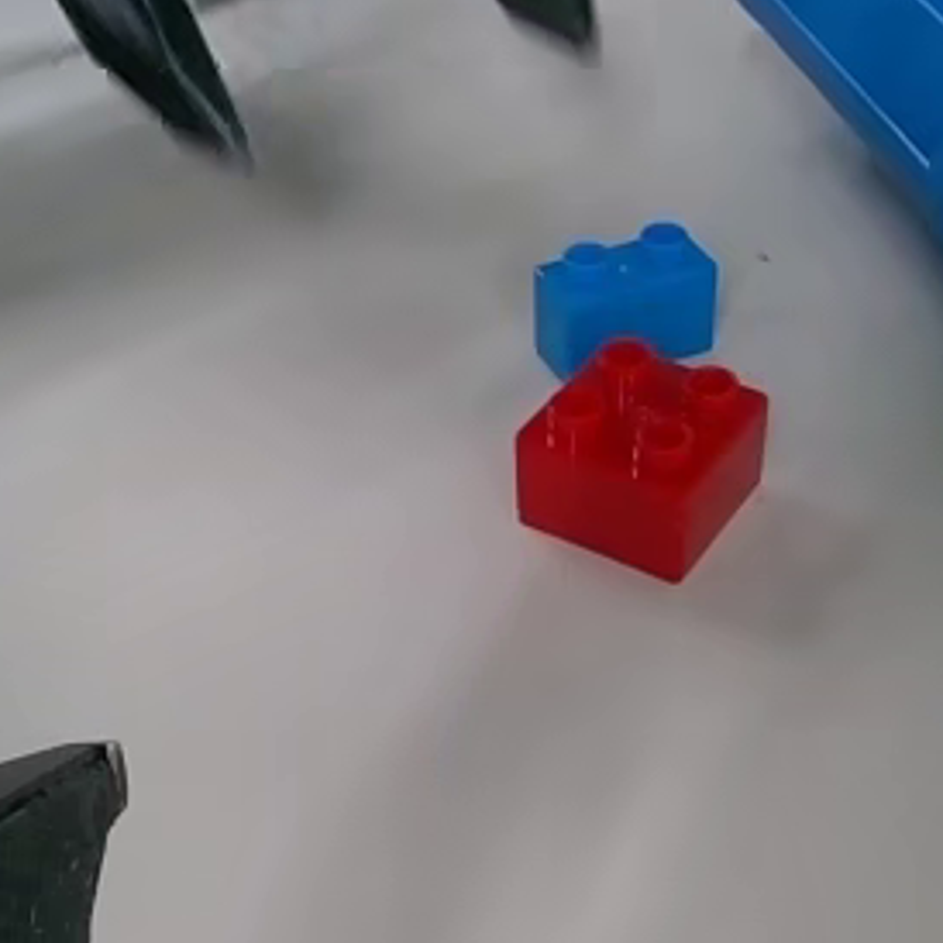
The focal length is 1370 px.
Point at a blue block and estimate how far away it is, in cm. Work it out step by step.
Location: (624, 297)
Edges: (536, 311), (716, 283)
Apparent size = sqrt((716 - 536)^2 + (311 - 283)^2) = 182 px
Actual size: about 3.4 cm
Distance from the camera = focal length * actual size / apparent size = 1370 * 3.4 / 182 = 25.6 cm
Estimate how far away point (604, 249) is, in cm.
24.5
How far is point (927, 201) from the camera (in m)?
0.246
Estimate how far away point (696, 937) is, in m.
0.186
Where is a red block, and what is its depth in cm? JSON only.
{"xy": [645, 462], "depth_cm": 21.2}
